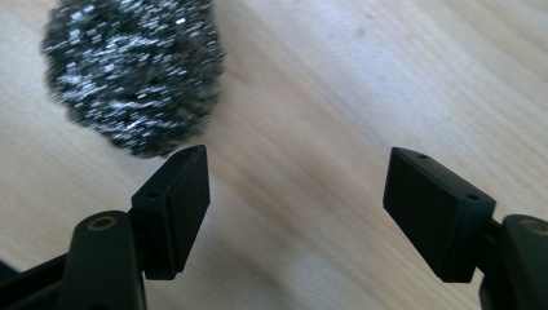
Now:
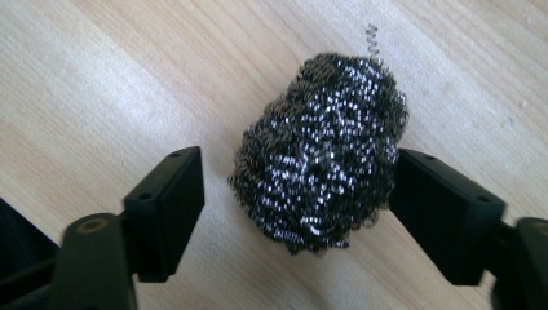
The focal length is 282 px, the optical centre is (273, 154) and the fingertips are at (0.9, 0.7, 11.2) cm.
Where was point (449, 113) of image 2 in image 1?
[302, 24]
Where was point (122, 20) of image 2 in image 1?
out of view
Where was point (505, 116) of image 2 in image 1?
[357, 27]
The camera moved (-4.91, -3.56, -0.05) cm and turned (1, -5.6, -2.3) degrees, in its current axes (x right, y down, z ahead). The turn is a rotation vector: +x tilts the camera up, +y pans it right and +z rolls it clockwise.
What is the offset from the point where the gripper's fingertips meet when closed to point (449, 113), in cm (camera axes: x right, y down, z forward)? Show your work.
In image 1: (302, 24)
Lens distortion: small
Without the rotation = (302, 24) rotated by (-1, 5.6, 2.3) degrees = (335, 30)
Disparity in x = 335 - 449 = -114 px
Pixels from centre = 335 - 273 = 62 px
Depth = (focal length * move right - pixels from centre * move ahead) / disparity = (282 * (-4.91) - 62 * (-0.05)) / (-114) = (-1384.62 - (-3.1)) / (-114) = -1381.52 / (-114) = 12.1 cm
Right of the camera = (x - centre x) * depth / focal length = (449 - 273) * 12.1 / 282 = 7.6 cm
Down from the camera = (y - centre y) * depth / focal length = (113 - 154) * 12.1 / 282 = -1.8 cm
From the fingertips = (right, down, depth) - fingertips = (7.6, -1.8, 12.1) - (0.9, 0.7, 11.2) = (6.7, -2.5, 0.9) cm
Between the fingers? no
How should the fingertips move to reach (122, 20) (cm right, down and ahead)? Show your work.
In image 1: out of view, so can't triangulate
Depth ~ 12.1 cm
Right of the camera ~ -6.6 cm
Down from the camera ~ -5.9 cm
From the fingertips = (right, down, depth) - fingertips = (-6.6, -5.9, 12.1) - (0.9, 0.7, 11.2) = (-7.5, -6.6, 0.9) cm
Between the fingers? no
